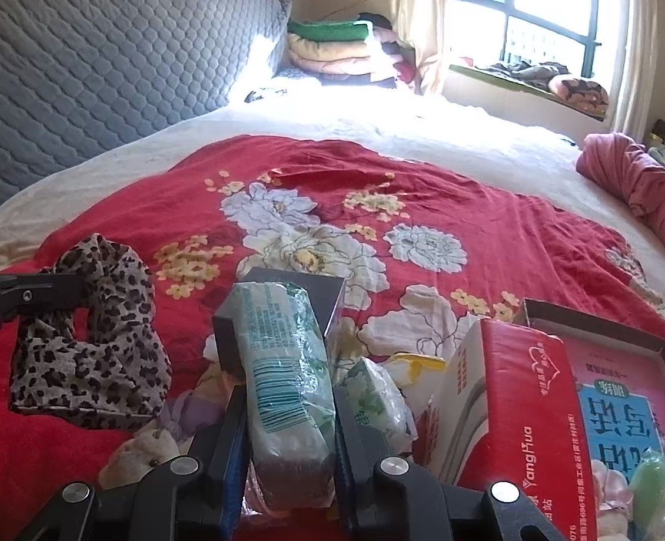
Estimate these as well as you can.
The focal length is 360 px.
I want to know how far the spot at pixel column 230, row 276 is from the camera. (in centimetres) Roughly is fine.
34 cm
depth from camera for the tissue pack at pixel column 288, row 369
(in centimetres) Roughly is fine.
10 cm
Which is the more distant of the red box at pixel column 524, row 406 and the spot at pixel column 324, row 363?
the red box at pixel column 524, row 406
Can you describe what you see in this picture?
A white plastic-wrapped pack is between my gripper's jaws above a bed with a red floral cover, with a leopard-print cloth loop on the left and boxes and small packets nearby.
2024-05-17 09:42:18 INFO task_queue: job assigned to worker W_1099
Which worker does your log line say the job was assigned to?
Worker W_1099
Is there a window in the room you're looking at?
Yes, there is a window at the back right.
